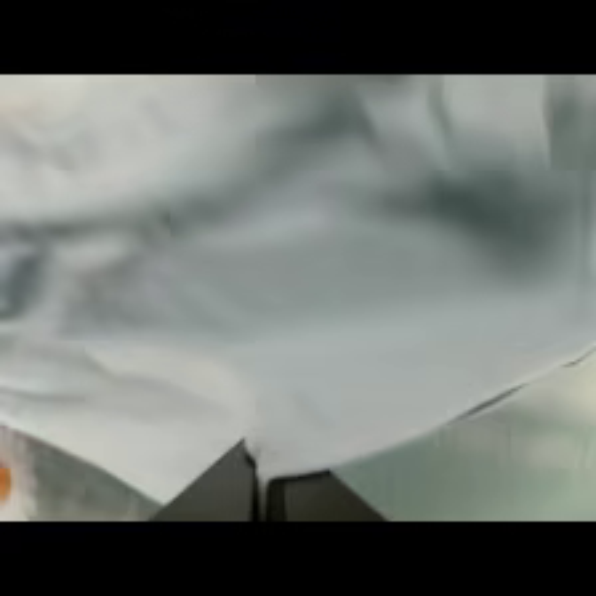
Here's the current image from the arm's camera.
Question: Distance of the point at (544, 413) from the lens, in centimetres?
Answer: ~31.1 cm

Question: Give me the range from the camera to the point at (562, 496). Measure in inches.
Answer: ~12.0 in

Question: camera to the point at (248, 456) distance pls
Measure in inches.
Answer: ~6.8 in

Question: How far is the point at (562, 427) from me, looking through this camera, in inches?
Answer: ~12.0 in

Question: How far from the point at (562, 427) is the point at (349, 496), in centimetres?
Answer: ~20.7 cm

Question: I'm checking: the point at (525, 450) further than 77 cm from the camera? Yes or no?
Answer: no

